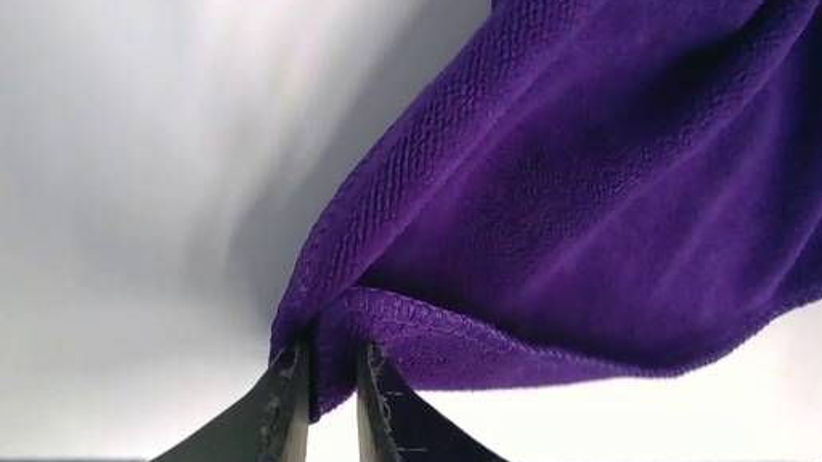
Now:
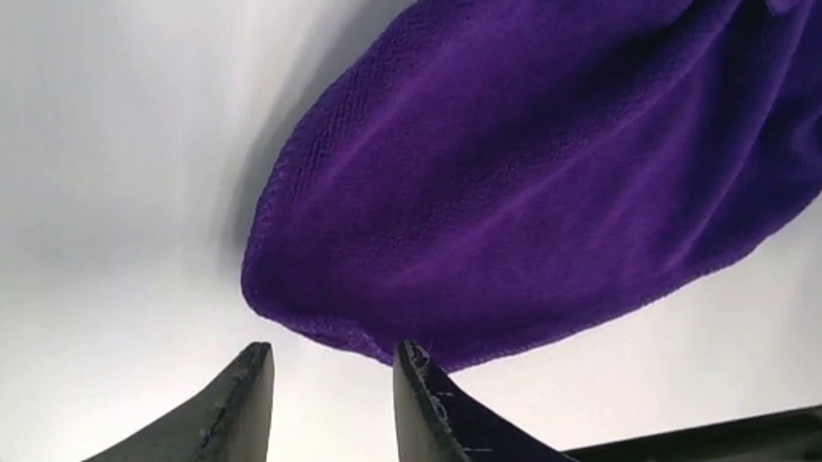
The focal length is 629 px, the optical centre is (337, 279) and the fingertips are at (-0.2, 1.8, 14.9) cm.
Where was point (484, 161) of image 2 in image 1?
[516, 213]
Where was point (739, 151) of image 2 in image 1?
out of view
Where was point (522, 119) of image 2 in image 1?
[563, 163]
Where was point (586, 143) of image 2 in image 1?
[640, 182]
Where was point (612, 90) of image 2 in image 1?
[671, 118]
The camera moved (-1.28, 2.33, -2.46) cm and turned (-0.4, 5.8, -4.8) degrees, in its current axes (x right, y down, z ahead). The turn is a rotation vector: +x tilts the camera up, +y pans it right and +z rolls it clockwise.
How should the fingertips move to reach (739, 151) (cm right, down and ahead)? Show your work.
Same point in image 1: out of view, so can't triangulate
Depth by eye ~ 24.2 cm
Right of the camera ~ 15.6 cm
Down from the camera ~ -5.0 cm
Offset = (right, down, depth) - fingertips = (15.6, -5.0, 24.2) - (-0.2, 1.8, 14.9) = (15.8, -6.8, 9.3) cm
Is that point where the fingertips would close? no
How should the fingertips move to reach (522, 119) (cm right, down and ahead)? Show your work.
Same point in image 1: (563, 163)
Lens distortion: small
Corrected for the turn = (563, 163) rotated by (0.4, -5.8, 4.8) degrees = (502, 178)
Parallax in y = 178 - 119 = 59 px
Pixels from centre = 178 - 279 = -101 px
Depth = (focal length * move down - pixels from centre * move ahead) / parallax = (629 * 2.33 - (-101) * (-2.46)) / 59 = (1465.57 - 248.46) / 59 = 1217.11 / 59 = 20.6 cm
Right of the camera = (x - centre x) * depth / focal length = (522 - 337) * 20.6 / 629 = 6.1 cm
Down from the camera = (y - centre y) * depth / focal length = (119 - 279) * 20.6 / 629 = -5.2 cm
Offset = (right, down, depth) - fingertips = (6.1, -5.2, 20.6) - (-0.2, 1.8, 14.9) = (6.3, -7.0, 5.7) cm
Is that point where the fingertips would close? no
